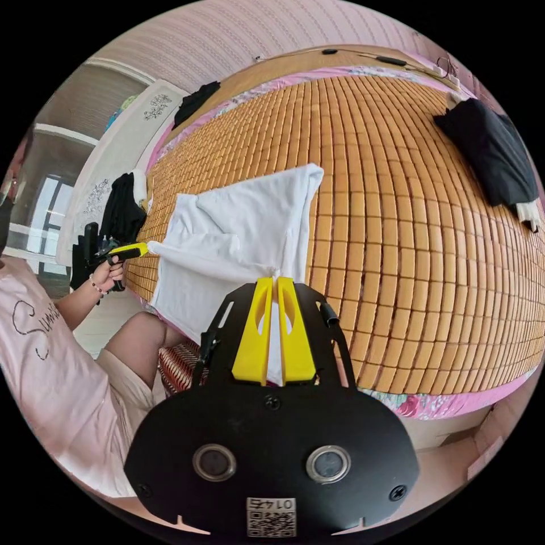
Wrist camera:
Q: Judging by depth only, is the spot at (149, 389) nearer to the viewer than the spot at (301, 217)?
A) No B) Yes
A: A
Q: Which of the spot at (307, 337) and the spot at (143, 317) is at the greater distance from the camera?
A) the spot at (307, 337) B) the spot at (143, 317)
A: B
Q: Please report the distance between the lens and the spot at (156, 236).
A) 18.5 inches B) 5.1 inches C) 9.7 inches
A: A
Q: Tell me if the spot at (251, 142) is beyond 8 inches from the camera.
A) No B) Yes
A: B
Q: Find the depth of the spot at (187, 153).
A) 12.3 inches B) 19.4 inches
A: B
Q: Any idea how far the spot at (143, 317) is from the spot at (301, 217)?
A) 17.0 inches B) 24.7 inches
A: B
